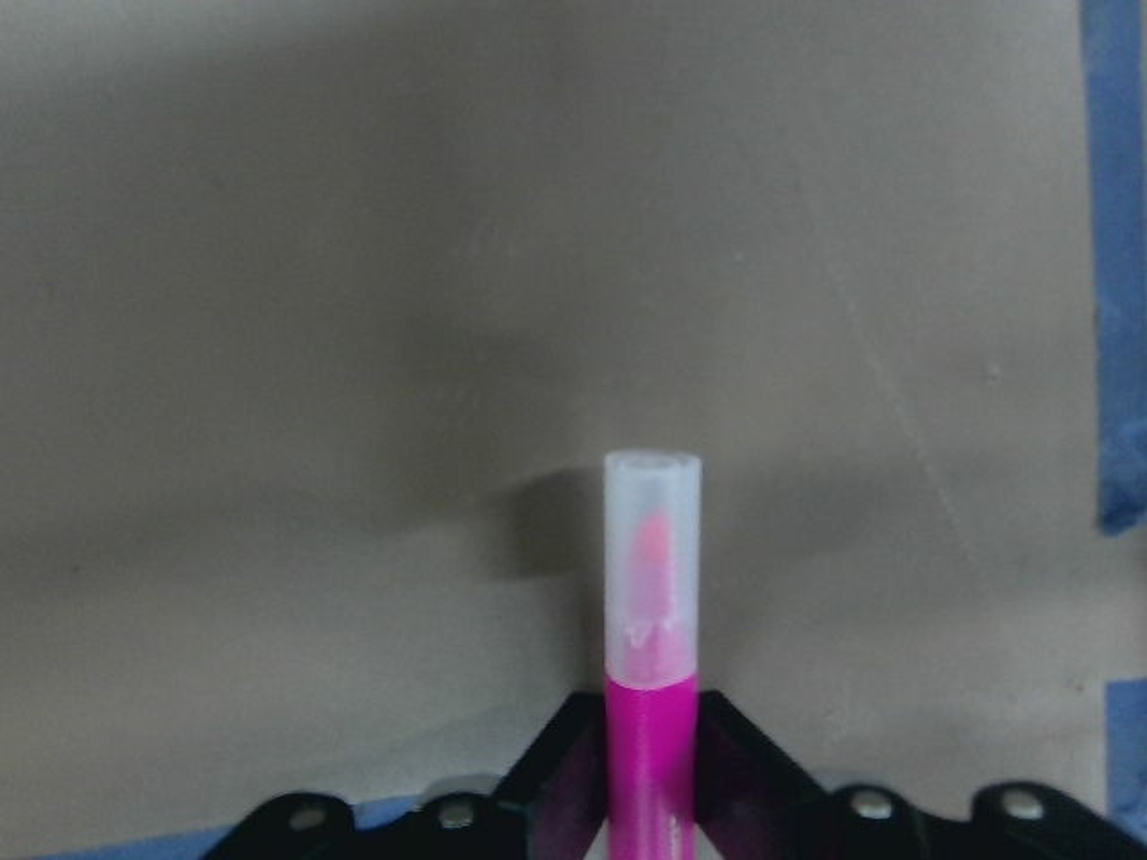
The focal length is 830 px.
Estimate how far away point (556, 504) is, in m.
0.151
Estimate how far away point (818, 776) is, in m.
0.165
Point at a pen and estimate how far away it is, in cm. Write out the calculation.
Pixel: (646, 690)
Opposite edges: (604, 655), (696, 655)
Apparent size = 696 − 604 = 92 px
True size ≈ 1.5 cm
Depth = focal length × true size ÷ apparent size = 830 × 1.5 ÷ 92 = 13.5 cm
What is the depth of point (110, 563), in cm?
14.9
